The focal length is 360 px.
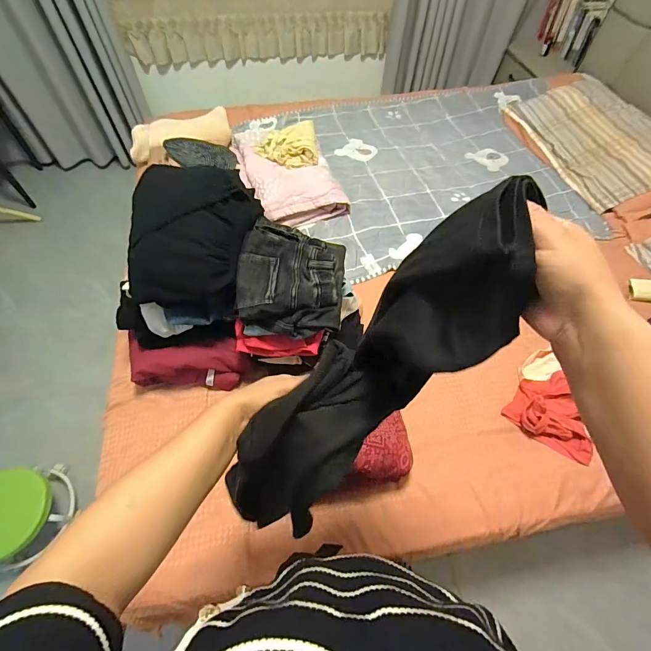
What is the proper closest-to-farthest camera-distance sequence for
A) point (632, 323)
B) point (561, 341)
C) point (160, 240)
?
1. point (632, 323)
2. point (561, 341)
3. point (160, 240)

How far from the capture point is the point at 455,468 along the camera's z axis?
838 mm

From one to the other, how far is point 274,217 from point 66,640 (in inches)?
43.62

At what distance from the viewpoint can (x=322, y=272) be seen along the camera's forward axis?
78.3 centimetres

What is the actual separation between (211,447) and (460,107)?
193.0cm

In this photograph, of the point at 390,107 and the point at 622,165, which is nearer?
the point at 622,165

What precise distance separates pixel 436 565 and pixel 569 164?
160.3 centimetres

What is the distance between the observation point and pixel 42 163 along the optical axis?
209.4 centimetres

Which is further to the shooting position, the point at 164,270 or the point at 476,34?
the point at 476,34

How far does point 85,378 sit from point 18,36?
63.69 inches

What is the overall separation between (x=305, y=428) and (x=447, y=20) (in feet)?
8.326

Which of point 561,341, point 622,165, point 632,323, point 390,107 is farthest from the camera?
point 390,107

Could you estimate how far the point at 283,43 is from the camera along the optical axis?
2.006 metres

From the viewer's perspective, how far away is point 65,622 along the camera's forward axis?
24.5 centimetres

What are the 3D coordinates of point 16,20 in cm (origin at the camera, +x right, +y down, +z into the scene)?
(-137.7, -136.3, 162.8)

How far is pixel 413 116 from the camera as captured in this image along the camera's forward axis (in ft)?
5.615

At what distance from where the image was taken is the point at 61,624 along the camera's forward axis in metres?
0.244

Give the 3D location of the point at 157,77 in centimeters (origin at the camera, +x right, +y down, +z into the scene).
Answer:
(-89.7, -132.5, 194.8)

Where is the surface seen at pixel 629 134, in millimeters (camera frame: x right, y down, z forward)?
(1244, -782, 1491)

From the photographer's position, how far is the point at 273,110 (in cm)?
164.5

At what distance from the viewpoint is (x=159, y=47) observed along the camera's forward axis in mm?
1886

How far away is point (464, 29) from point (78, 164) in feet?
7.862
